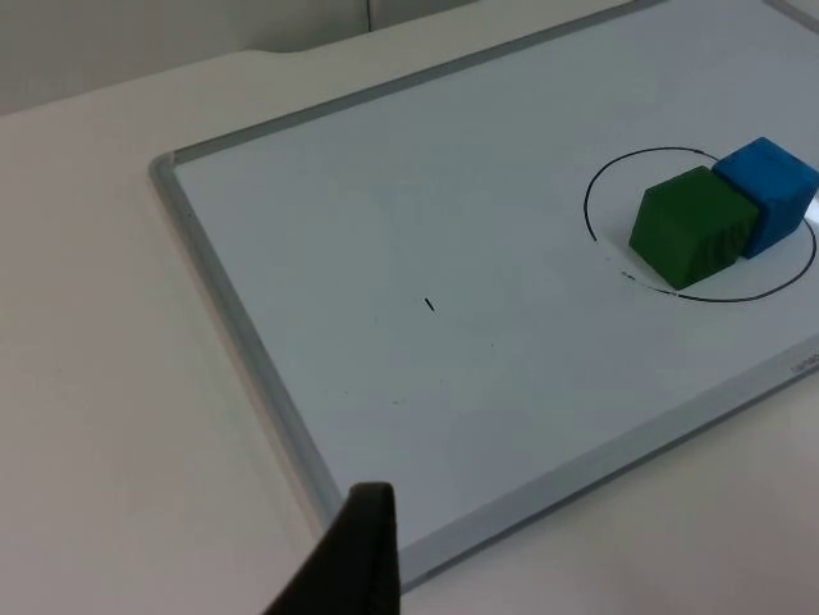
width check, the green cube at (695, 223) vs 3 centimetres: is it wider
Write 1 for yes and 0 for no. 1
Estimate depth: the whiteboard at (448, 345). Tell me briefly. The distance from the camera to the whiteboard at (448, 345) is 48.6 centimetres.
